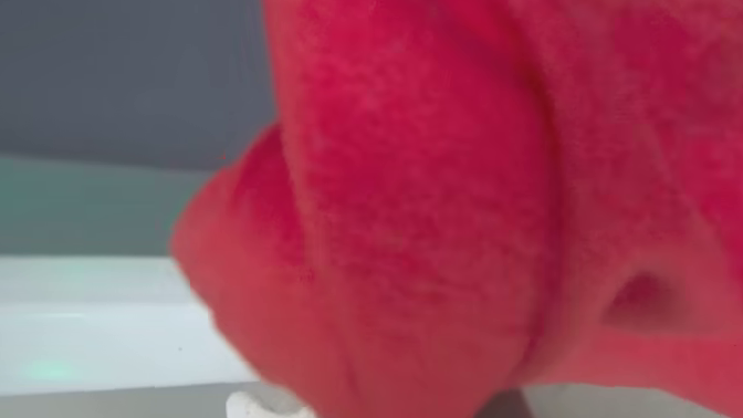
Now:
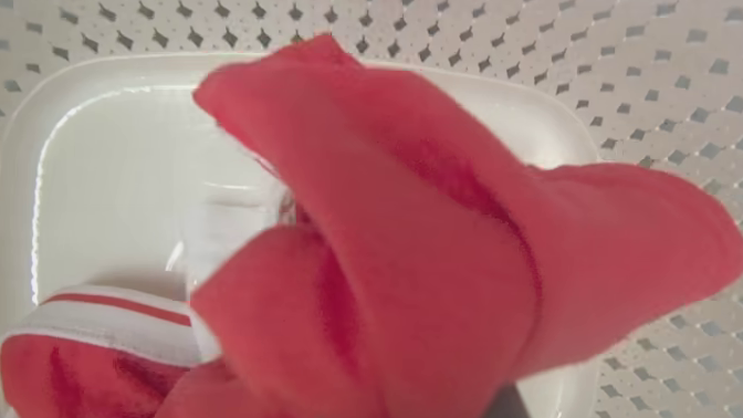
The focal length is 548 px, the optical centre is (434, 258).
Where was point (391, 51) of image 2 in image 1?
out of view
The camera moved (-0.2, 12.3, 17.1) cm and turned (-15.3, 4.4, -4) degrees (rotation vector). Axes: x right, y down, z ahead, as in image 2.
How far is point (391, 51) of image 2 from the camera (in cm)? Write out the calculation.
Match in image 1: out of view, so can't triangulate
Depth by eye: about 22.0 cm
